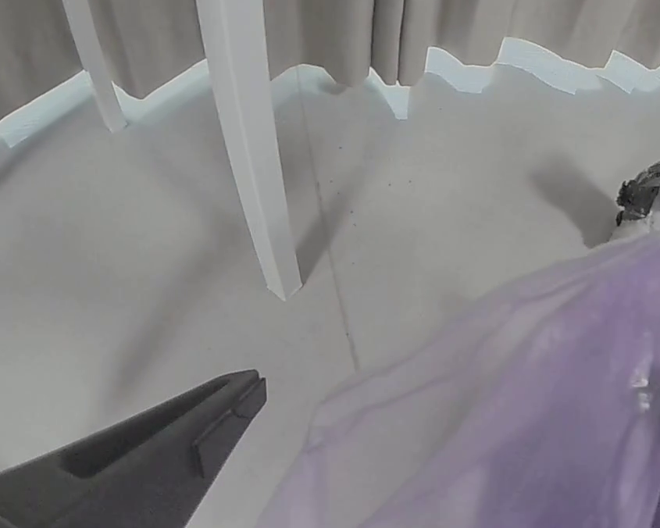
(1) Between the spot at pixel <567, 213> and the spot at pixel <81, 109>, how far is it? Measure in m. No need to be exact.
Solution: 0.75 metres
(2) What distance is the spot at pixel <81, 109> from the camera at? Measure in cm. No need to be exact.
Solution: 60 centimetres
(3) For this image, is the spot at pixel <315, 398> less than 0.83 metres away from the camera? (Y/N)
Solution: Y
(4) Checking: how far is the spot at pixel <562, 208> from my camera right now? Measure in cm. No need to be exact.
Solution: 47 centimetres
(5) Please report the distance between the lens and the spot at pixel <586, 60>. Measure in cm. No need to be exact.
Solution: 58 centimetres
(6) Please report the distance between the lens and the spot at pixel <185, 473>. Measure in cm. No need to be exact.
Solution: 8 centimetres
